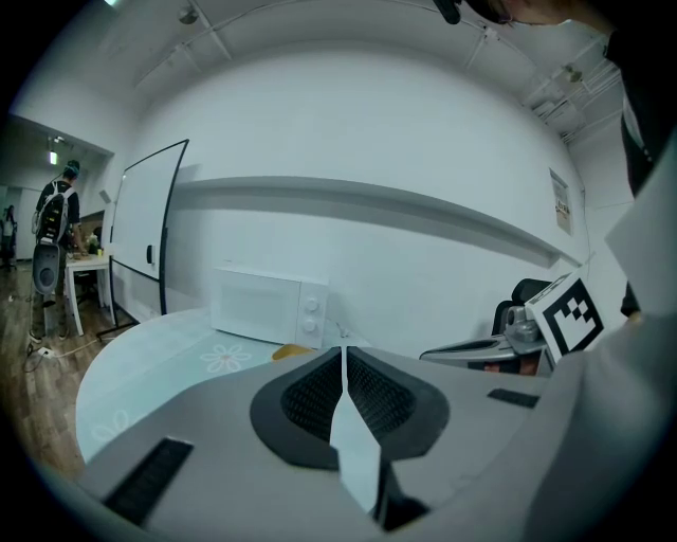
camera-to-spot at pixel (x=447, y=359) distance: 13.4 centimetres
camera range to the spot at pixel (x=428, y=180): 68.5 centimetres
the spot at pixel (x=220, y=183) distance from lens: 82.0 centimetres
Euclidean the spot at pixel (x=428, y=180)–the spot at pixel (x=220, y=183): 123.8 centimetres
the spot at pixel (x=458, y=311) z distance from camera: 87.1 centimetres
the spot at pixel (x=275, y=158) or the spot at pixel (x=285, y=218) farther away: The spot at pixel (x=285, y=218)
distance from camera to the spot at pixel (x=387, y=255): 87.4 centimetres
